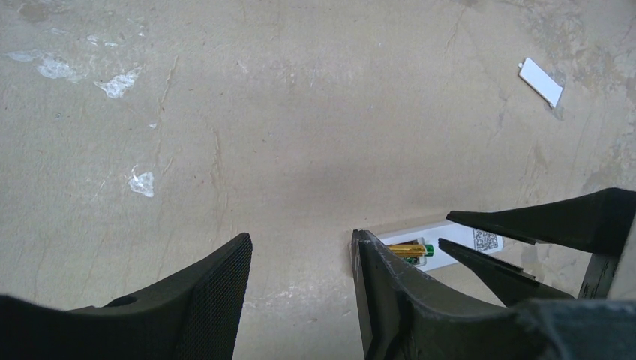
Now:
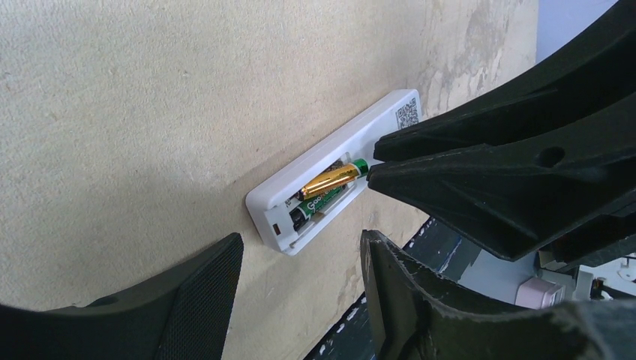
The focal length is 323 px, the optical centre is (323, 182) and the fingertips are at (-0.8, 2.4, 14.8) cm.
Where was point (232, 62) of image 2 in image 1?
[364, 169]
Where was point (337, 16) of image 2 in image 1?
[439, 156]
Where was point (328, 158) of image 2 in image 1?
[407, 235]
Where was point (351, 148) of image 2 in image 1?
[426, 236]
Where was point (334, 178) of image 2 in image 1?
[406, 249]
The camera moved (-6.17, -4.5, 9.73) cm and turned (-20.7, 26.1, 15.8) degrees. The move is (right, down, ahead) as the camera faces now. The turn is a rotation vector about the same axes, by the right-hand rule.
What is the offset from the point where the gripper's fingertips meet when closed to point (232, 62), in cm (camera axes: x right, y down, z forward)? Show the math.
Same point in image 1: (364, 169)
Lens distortion: small
Without the rotation = (364, 169) rotated by (20.7, -26.1, -15.8) degrees = (185, 50)
Parallax in x = 185 - 232 = -47 px
Pixels from centre = 185 - 323 = -138 px
Depth = (focal length * move right - pixels from centre * move ahead) / parallax = (323 * (-6.17) - (-138) * 9.73) / (-47) = (-1992.91 - (-1342.74)) / (-47) = -650.17 / (-47) = 13.8 cm
Right of the camera = (x - centre x) * depth / focal length = (232 - 323) * 13.8 / 323 = -3.9 cm
Down from the camera = (y - centre y) * depth / focal length = (62 - 182) * 13.8 / 323 = -5.1 cm
Offset = (right, down, depth) - fingertips = (-3.9, -5.1, 13.8) - (-0.8, 2.4, 14.8) = (-3.1, -7.5, -1.0) cm
Between the fingers? no
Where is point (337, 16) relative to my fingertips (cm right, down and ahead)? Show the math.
Same point in image 1: (439, 156)
Lens distortion: small
Without the rotation = (439, 156) rotated by (20.7, -26.1, -15.8) degrees = (262, 21)
Parallax in x = 262 - 337 = -75 px
Pixels from centre = 262 - 323 = -61 px
Depth = (focal length * move right - pixels from centre * move ahead) / parallax = (323 * (-6.17) - (-61) * 9.73) / (-75) = (-1992.91 - (-593.53)) / (-75) = -1399.38 / (-75) = 18.7 cm
Right of the camera = (x - centre x) * depth / focal length = (337 - 323) * 18.7 / 323 = 0.8 cm
Down from the camera = (y - centre y) * depth / focal length = (16 - 182) * 18.7 / 323 = -9.6 cm
Offset = (right, down, depth) - fingertips = (0.8, -9.6, 18.7) - (-0.8, 2.4, 14.8) = (1.6, -12.0, 3.9) cm
Between the fingers? no
